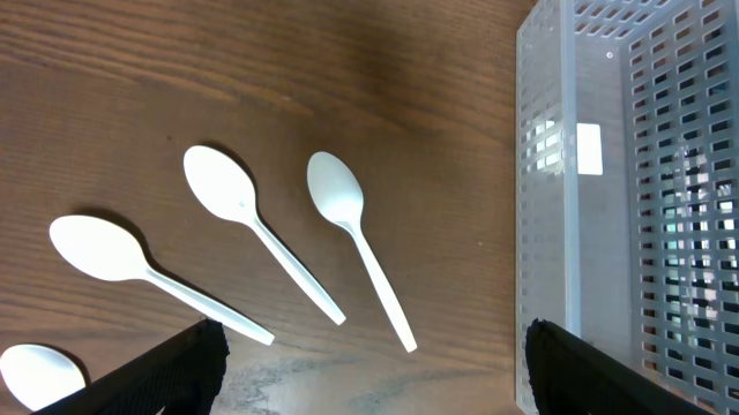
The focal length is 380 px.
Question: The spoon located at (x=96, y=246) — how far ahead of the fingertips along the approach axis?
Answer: 15.3 centimetres

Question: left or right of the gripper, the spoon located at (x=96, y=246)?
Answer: Left

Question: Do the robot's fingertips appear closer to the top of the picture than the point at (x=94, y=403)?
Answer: Yes

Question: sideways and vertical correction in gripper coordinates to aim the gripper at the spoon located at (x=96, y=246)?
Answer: 19.5 centimetres to the left, 6.7 centimetres down

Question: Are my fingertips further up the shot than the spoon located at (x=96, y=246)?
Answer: No

